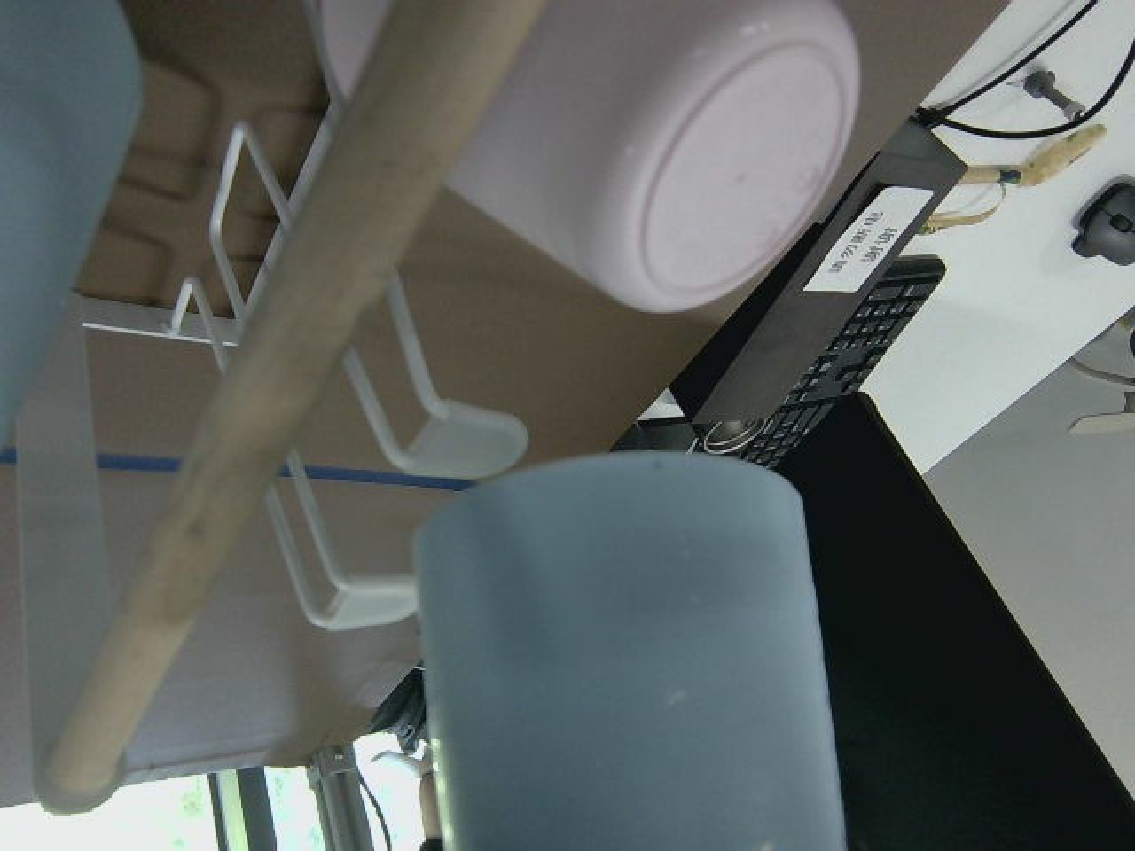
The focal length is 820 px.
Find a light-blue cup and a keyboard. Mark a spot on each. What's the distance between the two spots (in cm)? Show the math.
Light-blue cup: pixel (628, 683), depth ≈ 10.7 cm
Keyboard: pixel (896, 296), depth ≈ 66.4 cm
Offset across the image ≈ 29.1 cm
Depth offset = 66.4 − 10.7 = 55.7 cm
Straight-line distance = √(offset across the image² + depth offset²) = √(29.1² + 55.7²) = 62.8 cm
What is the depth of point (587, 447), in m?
0.498
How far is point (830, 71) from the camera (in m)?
0.131
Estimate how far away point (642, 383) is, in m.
0.465
